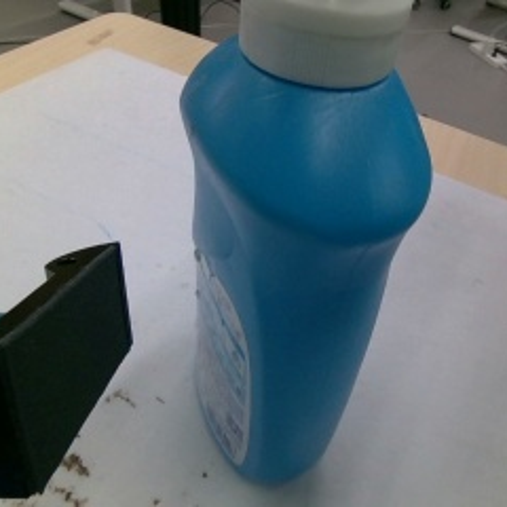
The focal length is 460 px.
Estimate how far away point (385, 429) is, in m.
0.22
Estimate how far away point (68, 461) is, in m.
0.20
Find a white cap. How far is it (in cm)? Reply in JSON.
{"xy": [320, 43], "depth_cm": 8.1}
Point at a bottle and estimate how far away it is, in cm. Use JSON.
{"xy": [303, 121], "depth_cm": 8.9}
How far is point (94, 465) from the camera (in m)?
0.20
